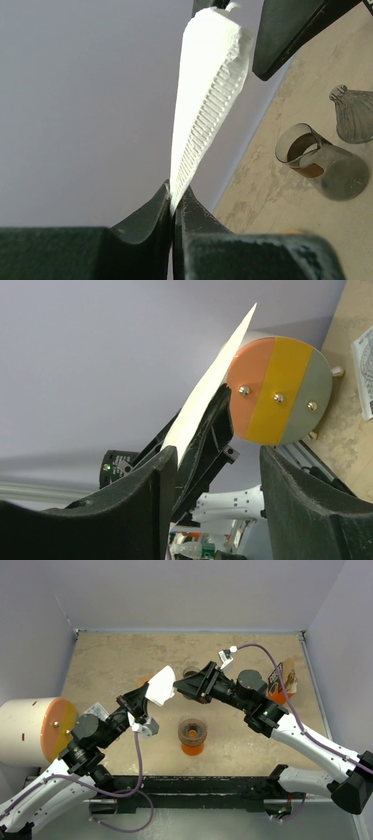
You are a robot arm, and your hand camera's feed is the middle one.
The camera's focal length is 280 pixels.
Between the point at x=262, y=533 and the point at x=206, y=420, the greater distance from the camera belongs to the point at x=262, y=533.
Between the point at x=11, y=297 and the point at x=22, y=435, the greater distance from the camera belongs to the point at x=22, y=435.
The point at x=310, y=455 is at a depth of 62.4 centimeters.
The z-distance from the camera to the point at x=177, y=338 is 66.4 centimeters.
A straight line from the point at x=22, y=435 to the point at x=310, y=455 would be 70.0 centimeters long.
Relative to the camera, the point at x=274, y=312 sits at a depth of 65.3 centimeters.
